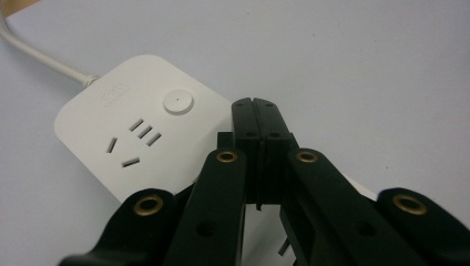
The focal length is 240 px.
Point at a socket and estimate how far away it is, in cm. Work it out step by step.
Pixel: (141, 123)
Edges: (95, 176), (194, 79)
Size in the image = √((194 − 95)² + (176 − 79)²) = 139 px
True size ≈ 6.7 cm
Distance from the camera = focal length × true size / size in the image = 240 × 6.7 / 139 = 11.6 cm
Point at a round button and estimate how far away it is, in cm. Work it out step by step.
Pixel: (179, 101)
Edges: (164, 102), (193, 102)
Size in the image = 193 − 164 = 29 px
True size ≈ 1.4 cm
Distance from the camera = focal length × true size / size in the image = 240 × 1.4 / 29 = 11.6 cm
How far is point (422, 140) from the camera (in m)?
0.143
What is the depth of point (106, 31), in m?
0.200
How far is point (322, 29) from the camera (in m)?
0.197
